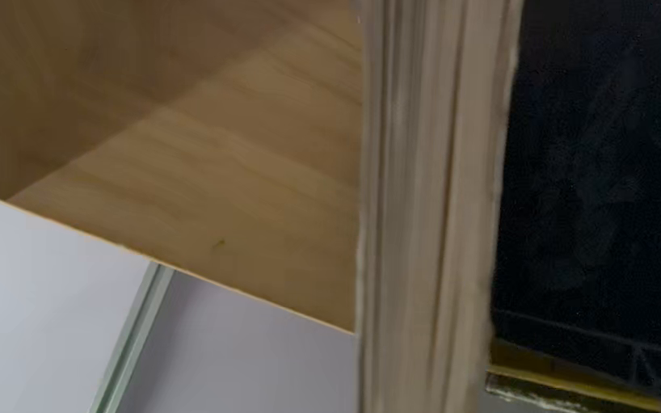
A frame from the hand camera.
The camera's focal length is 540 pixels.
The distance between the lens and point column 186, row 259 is 10 inches.
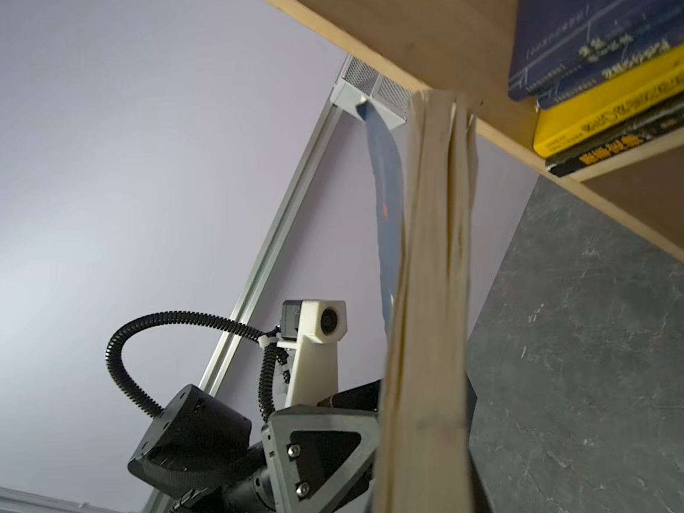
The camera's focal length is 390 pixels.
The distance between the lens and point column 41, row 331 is 28 inches.
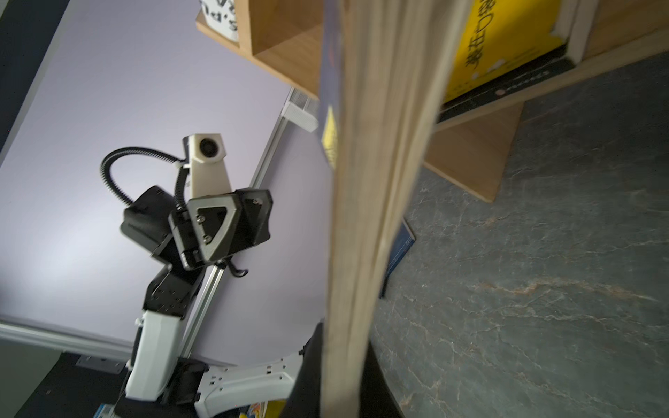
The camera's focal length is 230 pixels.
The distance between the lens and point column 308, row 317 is 31 inches.
